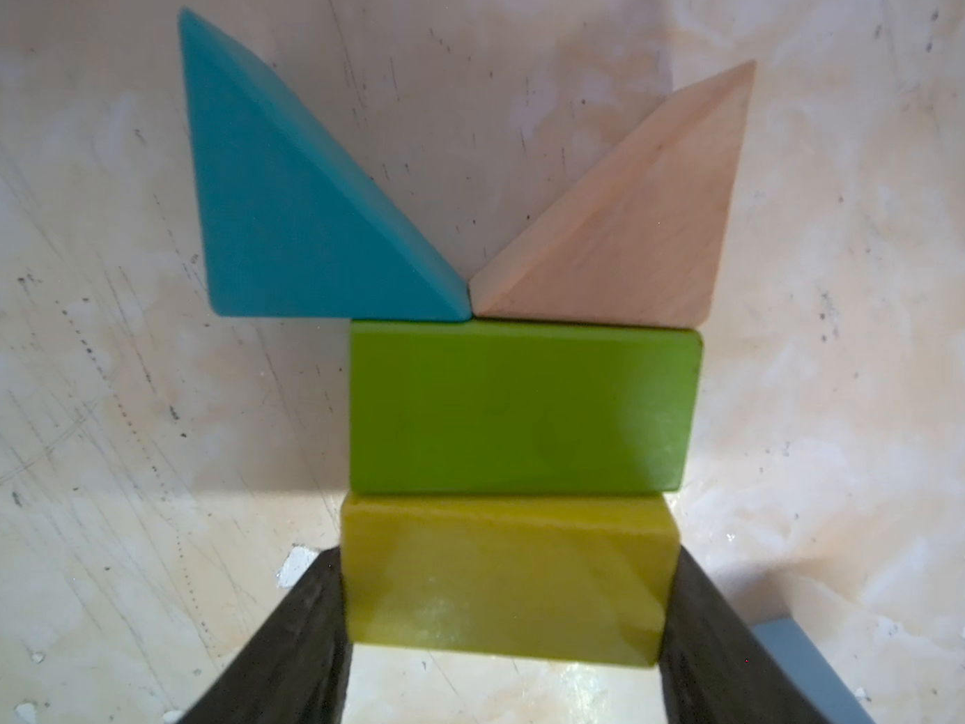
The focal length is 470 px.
Width-wise, the yellow bar comes in at twenty-eight millimetres.
A ruler laid along the yellow bar would read about fifty-seven millimetres.
The picture puts the yellow bar at a depth of seventy-eight millimetres.
